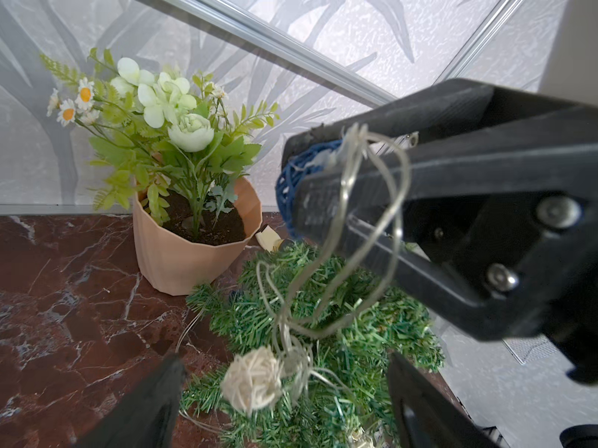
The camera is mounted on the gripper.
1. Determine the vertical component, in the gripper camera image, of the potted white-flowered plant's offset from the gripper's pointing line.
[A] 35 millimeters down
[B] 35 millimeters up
[B] 35 millimeters up
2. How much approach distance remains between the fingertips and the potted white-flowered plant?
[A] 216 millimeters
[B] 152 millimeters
[A] 216 millimeters
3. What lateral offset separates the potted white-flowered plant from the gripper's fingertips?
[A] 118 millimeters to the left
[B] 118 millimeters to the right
[A] 118 millimeters to the left
